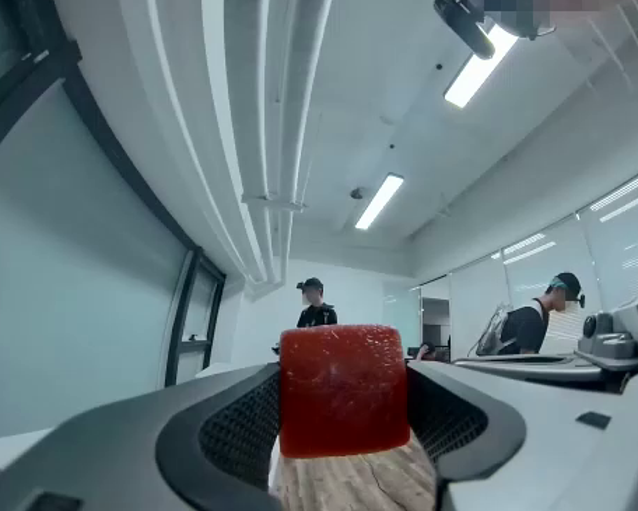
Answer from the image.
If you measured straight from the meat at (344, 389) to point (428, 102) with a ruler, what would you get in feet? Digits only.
8.3
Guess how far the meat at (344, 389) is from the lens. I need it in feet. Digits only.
0.3
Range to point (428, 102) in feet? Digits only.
5.6
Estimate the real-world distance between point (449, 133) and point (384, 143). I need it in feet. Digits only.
2.6
